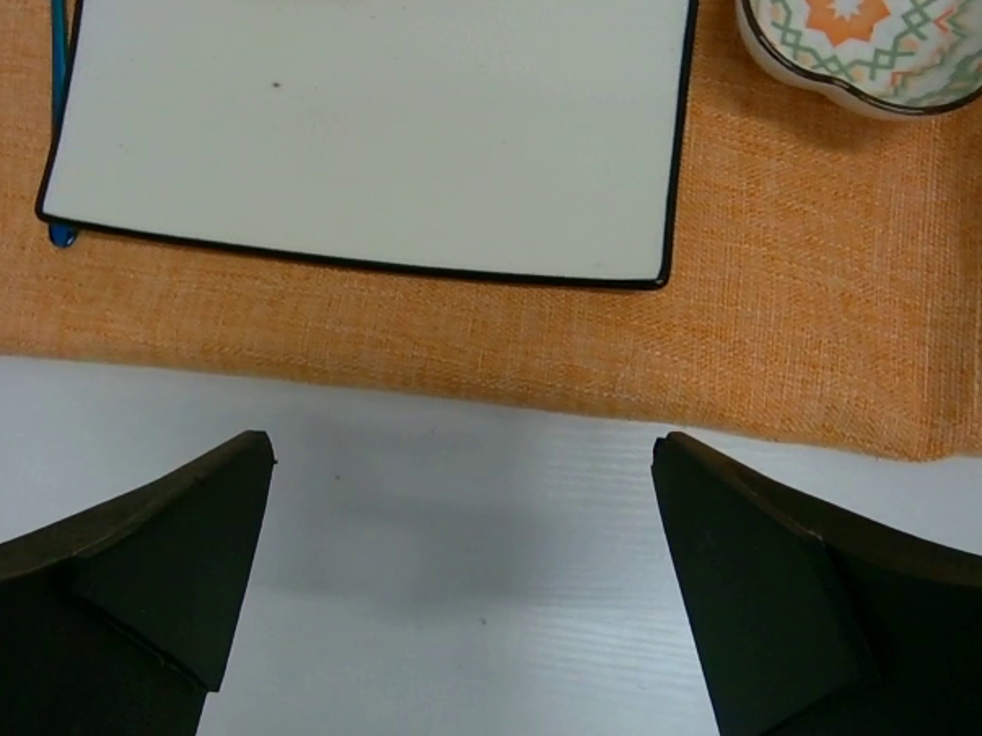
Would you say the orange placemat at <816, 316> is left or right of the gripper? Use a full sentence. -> To line up with the orange placemat at <816, 316>, the gripper must shift right.
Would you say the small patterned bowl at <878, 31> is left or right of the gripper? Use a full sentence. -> To line up with the small patterned bowl at <878, 31>, the gripper must shift right.
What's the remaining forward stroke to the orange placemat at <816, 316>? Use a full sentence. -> The forward offset of the orange placemat at <816, 316> from the gripper's fingertips along the gripper's pointing direction is 0.070 m.
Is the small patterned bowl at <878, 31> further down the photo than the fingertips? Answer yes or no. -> No.
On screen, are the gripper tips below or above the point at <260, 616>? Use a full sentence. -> The gripper tips appear above the point at <260, 616> in the picture.
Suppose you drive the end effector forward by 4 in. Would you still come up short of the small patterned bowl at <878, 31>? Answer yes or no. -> yes
